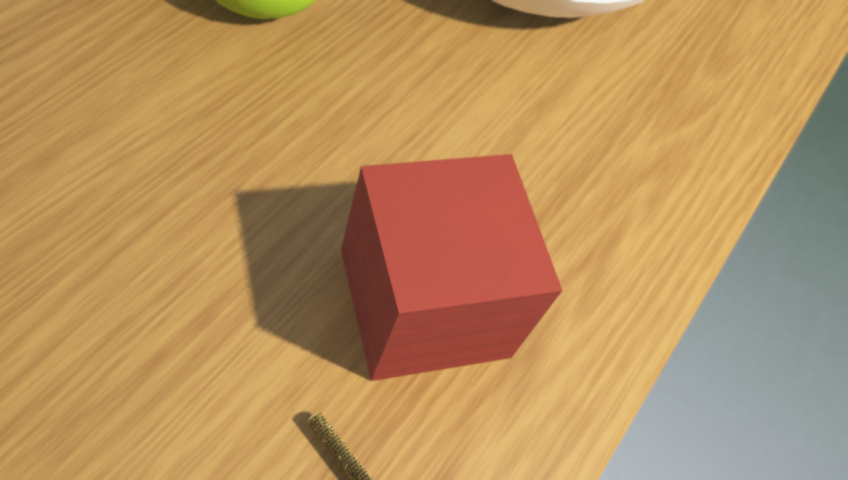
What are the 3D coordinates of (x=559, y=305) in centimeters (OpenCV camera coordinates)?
(5.2, 2.5, 30.8)

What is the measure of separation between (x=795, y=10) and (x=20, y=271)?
404mm

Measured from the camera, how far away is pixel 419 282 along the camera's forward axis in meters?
0.239

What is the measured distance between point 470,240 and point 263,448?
0.094 m

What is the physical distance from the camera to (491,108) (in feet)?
1.162

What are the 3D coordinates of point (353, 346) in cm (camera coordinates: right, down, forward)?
(-2.5, 3.7, 28.1)

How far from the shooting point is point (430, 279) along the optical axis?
0.787 ft

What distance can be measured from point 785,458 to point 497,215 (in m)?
0.933

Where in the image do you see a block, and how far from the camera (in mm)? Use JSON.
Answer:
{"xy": [444, 264], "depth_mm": 244}

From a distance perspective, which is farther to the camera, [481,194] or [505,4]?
[505,4]

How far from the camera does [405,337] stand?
0.249 metres

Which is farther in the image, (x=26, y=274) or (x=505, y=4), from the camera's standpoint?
(x=505, y=4)

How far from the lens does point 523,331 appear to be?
0.888 ft

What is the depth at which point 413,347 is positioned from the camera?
258mm

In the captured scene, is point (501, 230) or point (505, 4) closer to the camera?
point (501, 230)

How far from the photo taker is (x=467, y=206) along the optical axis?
257mm

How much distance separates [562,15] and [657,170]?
82 millimetres

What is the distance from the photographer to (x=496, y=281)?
244 millimetres
